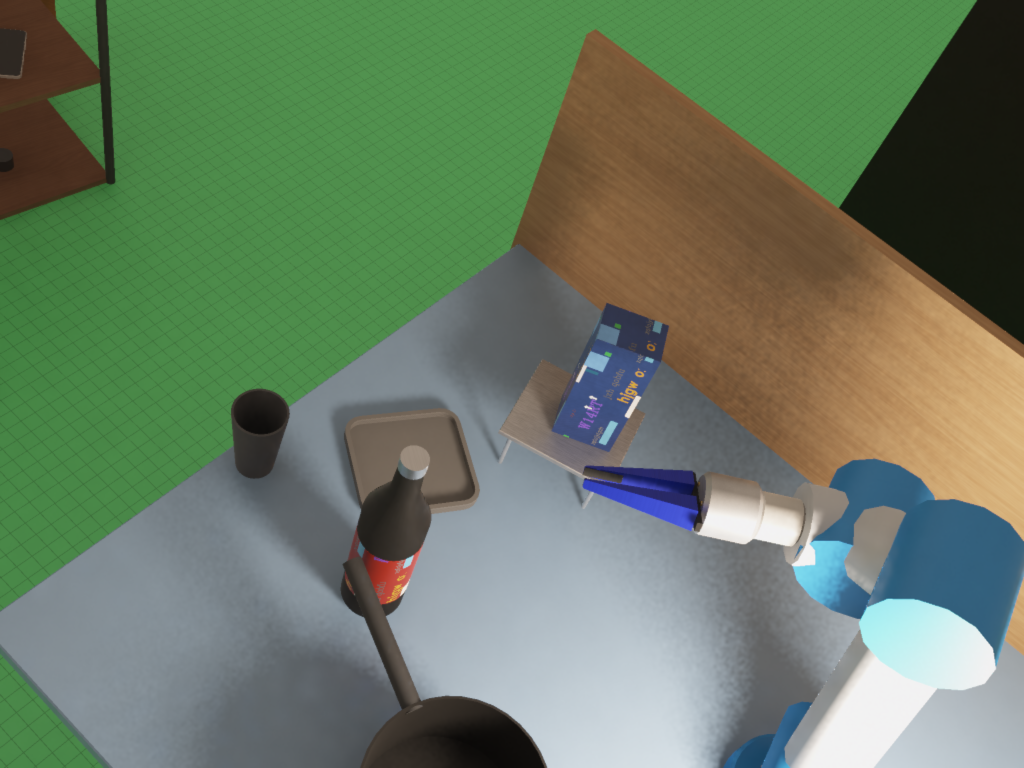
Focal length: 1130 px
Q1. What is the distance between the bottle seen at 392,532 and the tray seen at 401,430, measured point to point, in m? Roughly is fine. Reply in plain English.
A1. Somewhere around 0.3 m.

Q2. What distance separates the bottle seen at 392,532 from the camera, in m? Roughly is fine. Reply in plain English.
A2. Maybe 1.2 m.

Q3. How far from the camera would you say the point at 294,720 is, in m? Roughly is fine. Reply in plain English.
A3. Close to 1.2 m.

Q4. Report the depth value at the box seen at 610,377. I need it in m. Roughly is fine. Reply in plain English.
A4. I'd say 1.4 m.

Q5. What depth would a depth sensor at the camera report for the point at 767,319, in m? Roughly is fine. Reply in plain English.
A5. 1.5 m.

